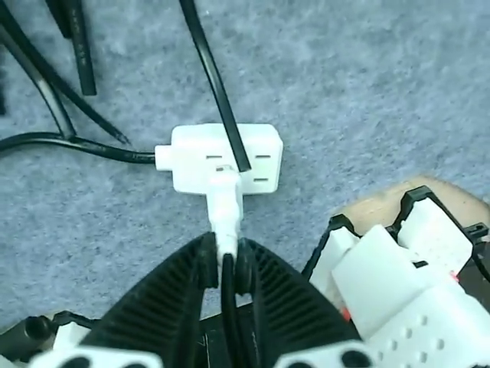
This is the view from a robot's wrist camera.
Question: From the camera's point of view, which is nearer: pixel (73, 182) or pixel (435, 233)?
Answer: Pixel (73, 182)

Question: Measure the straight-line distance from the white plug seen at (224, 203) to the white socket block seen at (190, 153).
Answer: 1.1 in

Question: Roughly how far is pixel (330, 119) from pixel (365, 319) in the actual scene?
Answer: 3.9 in

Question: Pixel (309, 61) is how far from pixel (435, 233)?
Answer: 4.9 in

